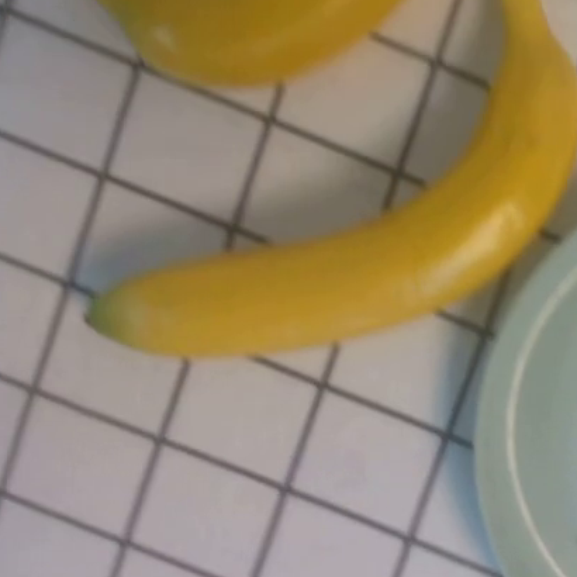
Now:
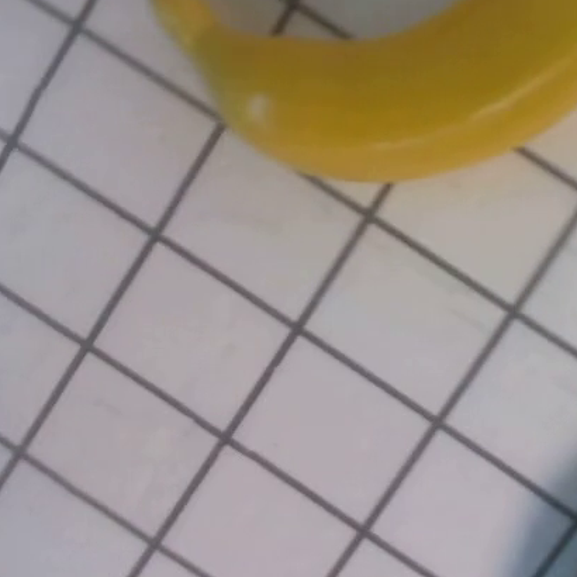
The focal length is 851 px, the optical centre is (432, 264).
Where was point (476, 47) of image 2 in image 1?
out of view
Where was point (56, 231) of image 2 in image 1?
[23, 189]
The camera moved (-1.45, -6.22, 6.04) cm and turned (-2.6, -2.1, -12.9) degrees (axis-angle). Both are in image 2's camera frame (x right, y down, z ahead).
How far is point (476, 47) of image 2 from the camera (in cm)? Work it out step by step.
In image 1: out of view, so can't triangulate
Depth ~ 20.6 cm
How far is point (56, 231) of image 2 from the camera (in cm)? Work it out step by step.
In image 1: (23, 189)
Lens distortion: small
Corrected for the turn = (23, 189) rotated by (2.6, 2.1, 12.9) degrees = (89, 66)
Parallax in y = 66 - 231 = -165 px
Pixels from centre = 66 - 264 = -198 px
Depth = (focal length * move down - pixels from centre * move ahead) / parallax = (851 * (-6.22) - (-198) * 6.04) / (-165) = (-5293.22 - (-1195.92)) / (-165) = -4097.3 / (-165) = 24.8 cm
